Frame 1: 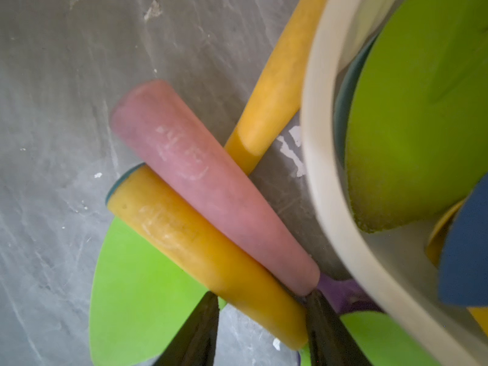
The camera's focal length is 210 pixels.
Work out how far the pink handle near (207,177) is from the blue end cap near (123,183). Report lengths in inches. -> 1.2 in
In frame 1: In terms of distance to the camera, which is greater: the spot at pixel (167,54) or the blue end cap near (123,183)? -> the spot at pixel (167,54)
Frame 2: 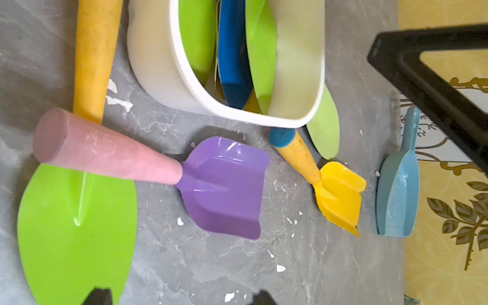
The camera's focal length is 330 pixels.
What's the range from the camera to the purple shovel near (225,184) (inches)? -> 11.1 in
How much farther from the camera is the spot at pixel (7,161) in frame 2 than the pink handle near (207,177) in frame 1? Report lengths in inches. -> 3.0 in
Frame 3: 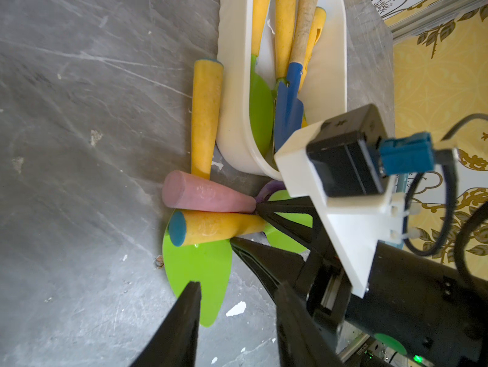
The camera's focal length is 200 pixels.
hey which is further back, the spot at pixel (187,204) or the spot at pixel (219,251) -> the spot at pixel (219,251)
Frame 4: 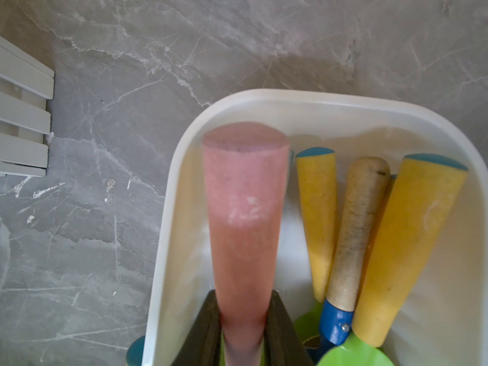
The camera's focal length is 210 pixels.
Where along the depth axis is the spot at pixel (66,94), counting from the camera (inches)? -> 7.1 in
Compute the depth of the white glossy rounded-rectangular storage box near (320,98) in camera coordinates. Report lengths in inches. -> 4.4 in
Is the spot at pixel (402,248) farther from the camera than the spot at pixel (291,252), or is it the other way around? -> the spot at pixel (291,252)
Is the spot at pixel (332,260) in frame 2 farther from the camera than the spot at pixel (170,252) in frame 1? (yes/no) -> yes
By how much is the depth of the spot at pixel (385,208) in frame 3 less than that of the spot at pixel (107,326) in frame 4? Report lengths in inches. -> 2.8 in
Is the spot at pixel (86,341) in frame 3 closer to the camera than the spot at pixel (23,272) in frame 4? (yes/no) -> yes
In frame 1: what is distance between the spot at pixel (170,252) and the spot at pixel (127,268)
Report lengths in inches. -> 2.1 in
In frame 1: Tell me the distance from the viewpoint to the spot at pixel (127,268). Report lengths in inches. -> 4.5 in
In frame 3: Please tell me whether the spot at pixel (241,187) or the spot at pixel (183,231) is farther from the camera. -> the spot at pixel (241,187)
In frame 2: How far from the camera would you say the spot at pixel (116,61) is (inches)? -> 7.8 in
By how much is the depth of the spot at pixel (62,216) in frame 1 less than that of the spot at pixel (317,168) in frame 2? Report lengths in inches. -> 10.2 in
